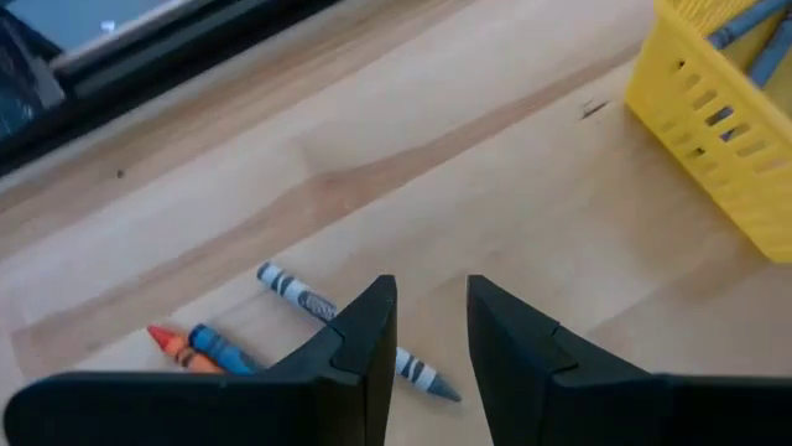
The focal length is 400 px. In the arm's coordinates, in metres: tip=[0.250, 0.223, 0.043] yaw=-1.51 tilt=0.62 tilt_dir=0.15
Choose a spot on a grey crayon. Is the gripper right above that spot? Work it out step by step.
Grey crayon: at (292, 290)
Spot straight below the gripper: (432, 308)
Error right in the image ≈ -0.057 m
Error up in the image ≈ 0.006 m
Image right, in the arm's axes = (cos(yaw), sin(yaw)) = (cos(-1.51), sin(-1.51)) = (0.061, -0.998)
Image up, in the arm's axes = (-sin(yaw), cos(yaw)) = (0.998, 0.061)
Move = error right × image right + error up × image up = -0.057 × (0.061, -0.998) + 0.006 × (0.998, 0.061) = (0.003, 0.057) m
New position = tip + move = (0.250, 0.223) + (0.003, 0.057) = (0.253, 0.280) m
Distance to move = √(0.003² + 0.057²) = 0.057 m
Lined up (within 0.02 m)? 0.057 ≥ 0.02, so no
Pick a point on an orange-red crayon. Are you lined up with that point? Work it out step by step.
Orange-red crayon: at (175, 345)
Spot straight below the gripper: (432, 308)
Error right in the image ≈ -0.101 m
Error up in the image ≈ -0.015 m
Image right, in the arm's axes = (cos(yaw), sin(yaw)) = (cos(-1.51), sin(-1.51)) = (0.061, -0.998)
Image up, in the arm's axes = (-sin(yaw), cos(yaw)) = (0.998, 0.061)
Move = error right × image right + error up × image up = -0.101 × (0.061, -0.998) + (-0.015) × (0.998, 0.061) = (-0.021, 0.100) m
New position = tip + move = (0.250, 0.223) + (-0.021, 0.100) = (0.229, 0.323) m
Distance to move = √((-0.021)² + 0.100²) = 0.102 m
Lined up (within 0.02 m)? 0.102 ≥ 0.02, so no
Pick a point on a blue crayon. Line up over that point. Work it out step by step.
Blue crayon: at (207, 341)
Spot straight below the gripper: (432, 308)
Error right in the image ≈ -0.088 m
Error up in the image ≈ -0.013 m
Image right, in the arm's axes = (cos(yaw), sin(yaw)) = (cos(-1.51), sin(-1.51)) = (0.061, -0.998)
Image up, in the arm's axes = (-sin(yaw), cos(yaw)) = (0.998, 0.061)
Move = error right × image right + error up × image up = -0.088 × (0.061, -0.998) + (-0.013) × (0.998, 0.061) = (-0.018, 0.087) m
New position = tip + move = (0.250, 0.223) + (-0.018, 0.087) = (0.232, 0.310) m
Distance to move = √((-0.018)² + 0.087²) = 0.089 m
Lined up to begin with (within 0.02 m)? 0.089 ≥ 0.02, so no
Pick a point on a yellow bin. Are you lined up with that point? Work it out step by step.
Yellow bin: at (688, 82)
Spot straight below the gripper: (432, 308)
Error right in the image ≈ 0.086 m
Error up in the image ≈ 0.071 m
Image right, in the arm's axes = (cos(yaw), sin(yaw)) = (cos(-1.51), sin(-1.51)) = (0.061, -0.998)
Image up, in the arm's axes = (-sin(yaw), cos(yaw)) = (0.998, 0.061)
Move = error right × image right + error up × image up = 0.086 × (0.061, -0.998) + 0.071 × (0.998, 0.061) = (0.076, -0.081) m
New position = tip + move = (0.250, 0.223) + (0.076, -0.081) = (0.326, 0.142) m
Distance to move = √(0.076² + (-0.081)²) = 0.111 m
Lined up (within 0.02 m)? 0.111 ≥ 0.02, so no
